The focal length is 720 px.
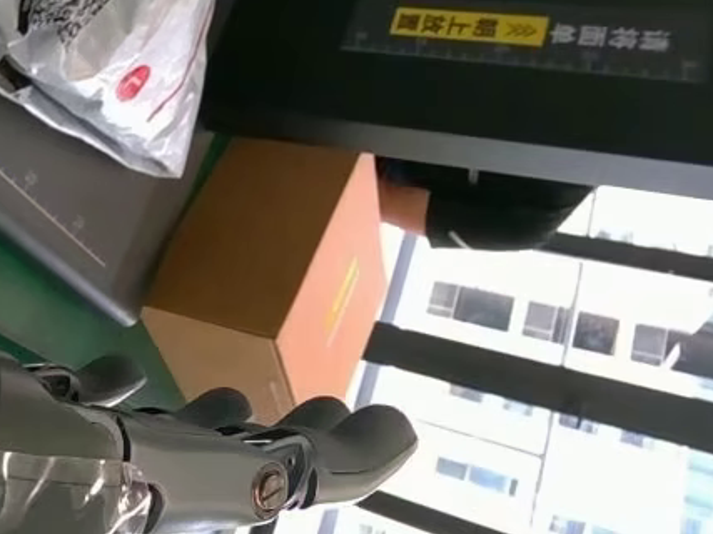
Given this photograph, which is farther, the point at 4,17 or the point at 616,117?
the point at 616,117

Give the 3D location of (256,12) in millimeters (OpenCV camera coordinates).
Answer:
(-71, -181, 497)

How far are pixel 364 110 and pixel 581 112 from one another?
123 mm

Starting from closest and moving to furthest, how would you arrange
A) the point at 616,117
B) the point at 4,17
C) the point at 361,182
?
the point at 4,17, the point at 616,117, the point at 361,182

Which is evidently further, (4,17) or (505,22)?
(505,22)

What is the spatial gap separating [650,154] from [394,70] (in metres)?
0.152

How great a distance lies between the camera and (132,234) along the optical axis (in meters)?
0.446

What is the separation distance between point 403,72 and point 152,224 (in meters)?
0.190

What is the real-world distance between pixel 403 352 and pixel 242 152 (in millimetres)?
3113

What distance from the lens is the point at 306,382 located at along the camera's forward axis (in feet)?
1.891

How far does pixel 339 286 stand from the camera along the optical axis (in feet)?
1.967

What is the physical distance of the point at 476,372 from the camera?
11.510 feet

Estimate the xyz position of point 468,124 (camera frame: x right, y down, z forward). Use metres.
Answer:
(0.064, -0.085, 0.438)

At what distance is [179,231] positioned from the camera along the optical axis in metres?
0.528

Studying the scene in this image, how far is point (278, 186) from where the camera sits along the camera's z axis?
0.551m

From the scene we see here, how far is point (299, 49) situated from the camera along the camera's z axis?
0.478 meters

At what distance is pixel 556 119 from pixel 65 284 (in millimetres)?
299

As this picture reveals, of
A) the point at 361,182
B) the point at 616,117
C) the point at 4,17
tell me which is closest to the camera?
the point at 4,17

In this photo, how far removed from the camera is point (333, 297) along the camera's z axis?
590mm

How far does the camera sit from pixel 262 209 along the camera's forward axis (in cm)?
54.2

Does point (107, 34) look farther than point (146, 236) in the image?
No

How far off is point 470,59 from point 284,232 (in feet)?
0.587

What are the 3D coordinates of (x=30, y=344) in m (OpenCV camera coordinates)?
(-0.200, 0.049, 0.419)
